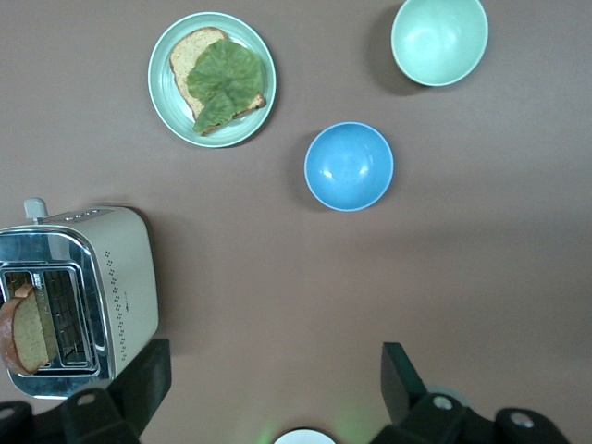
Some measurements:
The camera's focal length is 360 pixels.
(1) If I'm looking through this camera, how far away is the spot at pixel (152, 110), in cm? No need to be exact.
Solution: 59
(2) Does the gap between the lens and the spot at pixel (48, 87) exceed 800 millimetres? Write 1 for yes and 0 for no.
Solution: 0
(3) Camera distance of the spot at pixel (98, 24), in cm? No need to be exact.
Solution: 56
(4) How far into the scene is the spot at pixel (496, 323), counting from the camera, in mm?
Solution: 650
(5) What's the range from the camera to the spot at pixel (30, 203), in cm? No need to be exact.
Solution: 48
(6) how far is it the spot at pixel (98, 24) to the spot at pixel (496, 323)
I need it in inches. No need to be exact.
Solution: 33
